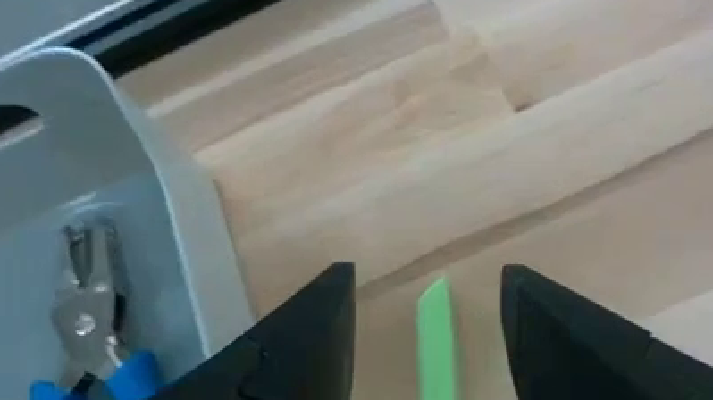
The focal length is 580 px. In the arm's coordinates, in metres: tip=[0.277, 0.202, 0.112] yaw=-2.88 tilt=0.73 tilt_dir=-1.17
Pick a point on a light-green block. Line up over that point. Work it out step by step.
Light-green block: at (436, 368)
Where the gripper would land: (440, 341)
Gap right in the image ≈ -0.002 m
Gap up in the image ≈ -0.008 m
Image right, in the arm's axes = (cos(yaw), sin(yaw)) = (cos(-2.88), sin(-2.88)) = (-0.966, -0.259)
Image up, in the arm's axes = (-sin(yaw), cos(yaw)) = (0.259, -0.966)
Move = gap right × image right + gap up × image up = -0.002 × (-0.966, -0.259) + (-0.008) × (0.259, -0.966) = (0.000, 0.008) m
New position = tip + move = (0.277, 0.202) + (0.000, 0.008) = (0.277, 0.210) m
Length of the move = √(0.000² + 0.008²) = 0.008 m
Lined up already (within 0.02 m)? 0.008 < 0.02, so yes
